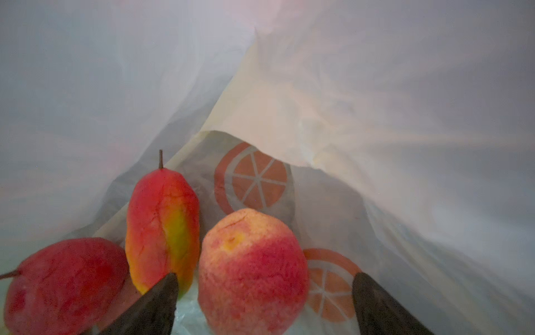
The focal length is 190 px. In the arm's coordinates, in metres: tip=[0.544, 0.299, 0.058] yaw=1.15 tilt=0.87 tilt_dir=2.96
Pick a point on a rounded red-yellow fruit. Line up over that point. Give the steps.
Rounded red-yellow fruit: at (251, 270)
Going straight down, the gripper lands at: (266, 278)
Offset right in the image ~ -0.006 m
Offset up in the image ~ 0.004 m
Image right, in the arm's axes = (cos(yaw), sin(yaw)) = (cos(1.15), sin(1.15)) = (0.408, 0.913)
Image up, in the arm's axes = (-sin(yaw), cos(yaw)) = (-0.913, 0.408)
Move = offset right * image right + offset up * image up = -0.006 * (0.408, 0.913) + 0.004 * (-0.913, 0.408) = (-0.006, -0.004) m
Goal = tip + move = (0.544, 0.299) + (-0.006, -0.004) = (0.538, 0.295) m
Length of the move = sqrt((-0.006)**2 + (-0.004)**2) = 0.007 m
Already lined up (within 0.02 m)? 0.007 < 0.02, so yes
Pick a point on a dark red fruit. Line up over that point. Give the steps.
Dark red fruit: at (63, 287)
Going straight down, the gripper lands at: (266, 278)
Offset right in the image ~ -0.126 m
Offset up in the image ~ -0.009 m
Image right, in the arm's axes = (cos(yaw), sin(yaw)) = (cos(1.15), sin(1.15)) = (0.408, 0.913)
Image up, in the arm's axes = (-sin(yaw), cos(yaw)) = (-0.913, 0.408)
Move = offset right * image right + offset up * image up = -0.126 * (0.408, 0.913) + (-0.009) * (-0.913, 0.408) = (-0.043, -0.119) m
Goal = tip + move = (0.544, 0.299) + (-0.043, -0.119) = (0.501, 0.180) m
Length of the move = sqrt((-0.043)**2 + (-0.119)**2) = 0.127 m
Already lined up (within 0.02 m)? 0.127 >= 0.02, so no
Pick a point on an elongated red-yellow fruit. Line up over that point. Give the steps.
Elongated red-yellow fruit: at (163, 231)
Going straight down, the gripper lands at: (266, 278)
Offset right in the image ~ -0.063 m
Offset up in the image ~ 0.021 m
Image right, in the arm's axes = (cos(yaw), sin(yaw)) = (cos(1.15), sin(1.15)) = (0.408, 0.913)
Image up, in the arm's axes = (-sin(yaw), cos(yaw)) = (-0.913, 0.408)
Move = offset right * image right + offset up * image up = -0.063 * (0.408, 0.913) + 0.021 * (-0.913, 0.408) = (-0.045, -0.049) m
Goal = tip + move = (0.544, 0.299) + (-0.045, -0.049) = (0.499, 0.250) m
Length of the move = sqrt((-0.045)**2 + (-0.049)**2) = 0.067 m
Already lined up (within 0.02 m)? 0.067 >= 0.02, so no
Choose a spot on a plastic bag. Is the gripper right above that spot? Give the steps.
Plastic bag: at (376, 116)
Going straight down, the gripper lands at: (266, 278)
Offset right in the image ~ 0.078 m
Offset up in the image ~ 0.104 m
Image right, in the arm's axes = (cos(yaw), sin(yaw)) = (cos(1.15), sin(1.15)) = (0.408, 0.913)
Image up, in the arm's axes = (-sin(yaw), cos(yaw)) = (-0.913, 0.408)
Move = offset right * image right + offset up * image up = 0.078 * (0.408, 0.913) + 0.104 * (-0.913, 0.408) = (-0.063, 0.114) m
Goal = tip + move = (0.544, 0.299) + (-0.063, 0.114) = (0.481, 0.413) m
Length of the move = sqrt((-0.063)**2 + 0.114**2) = 0.130 m
Lined up (within 0.02 m)? 0.130 >= 0.02, so no
